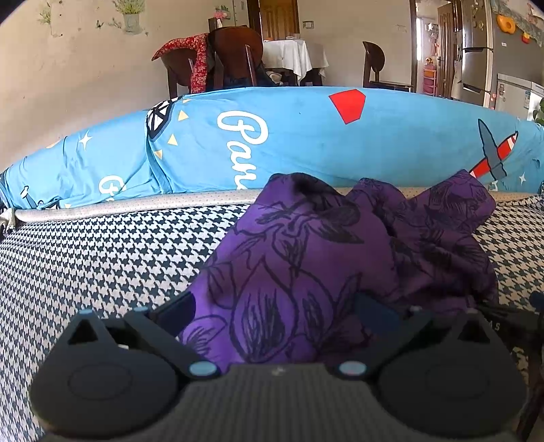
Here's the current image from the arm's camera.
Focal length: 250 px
### What depth does the camera see pixel (362, 136) at? Tell me briefly.
About 368mm from the camera.

### what is distance between pixel (347, 157) and pixel (368, 71)
Tell me briefly.
Around 2212mm, point to point.

### Who's closer to the camera, pixel (456, 124) or pixel (419, 264)? Tell me briefly.
Pixel (419, 264), I think.

### Pixel (368, 71) and pixel (203, 195): which of them is farther from the lens? Tell me briefly.
Looks like pixel (368, 71).

### I'm checking: pixel (347, 157) further than 210mm from the camera? Return a boolean.
true

### Give the depth of pixel (63, 184) relative to the camera. Tell me briefly.
Somewhere near 434mm.

### Estimate the real-world distance between pixel (203, 195) and pixel (456, 124). Tell me briefly.
It comes to 468mm.

